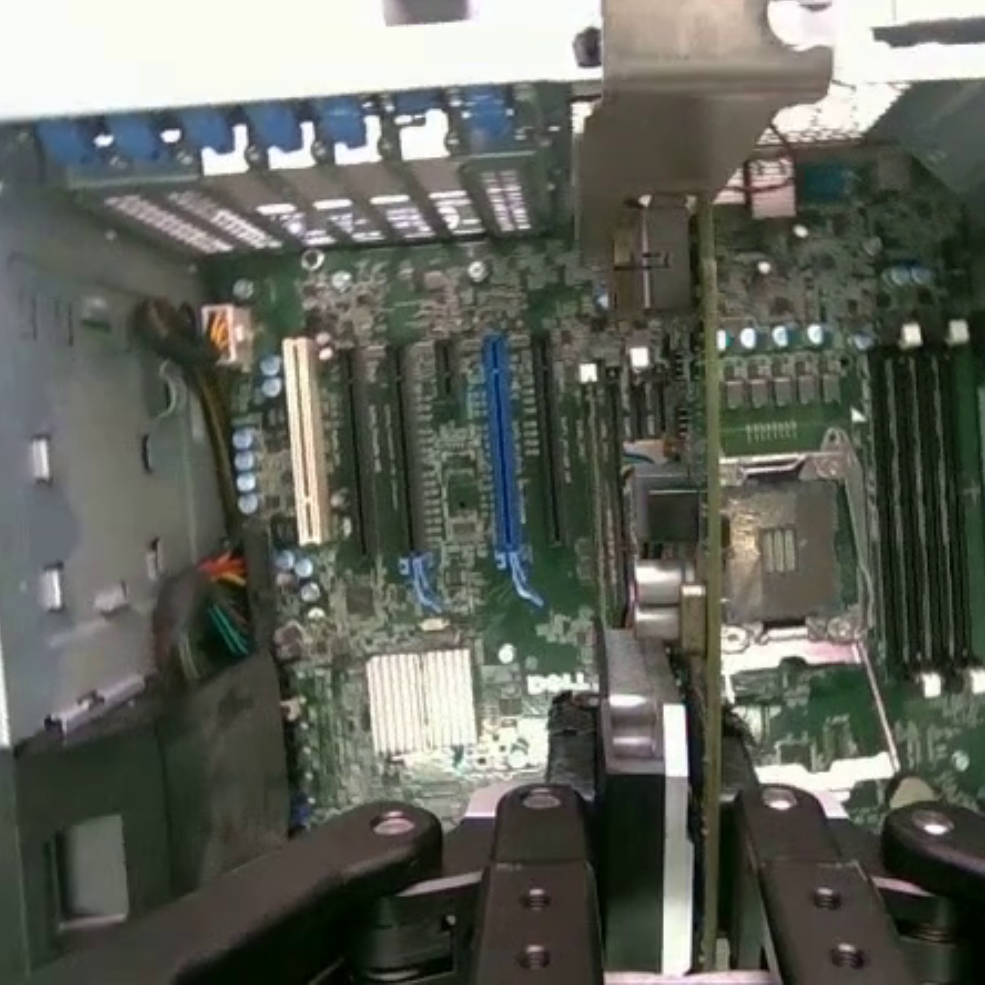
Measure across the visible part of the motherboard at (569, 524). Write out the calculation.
True span ≈ 31.1 cm
Endpoints: (256, 562), (978, 475)
Span in pixels = sqrt((978 - 256)^2 + (562 - 475)^2) = 727 px
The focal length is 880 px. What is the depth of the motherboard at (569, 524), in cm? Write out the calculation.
Depth = focal length * true span / span in pixels = 880 * 31.1 / 727 = 37.6 cm
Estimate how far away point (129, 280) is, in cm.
31.1
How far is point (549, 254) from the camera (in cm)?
37.4
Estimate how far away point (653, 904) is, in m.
0.114
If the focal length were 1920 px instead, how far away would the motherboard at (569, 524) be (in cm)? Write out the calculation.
Depth = focal length * true span / span in pixels = 1920 * 31.1 / 727 = 82.1 cm
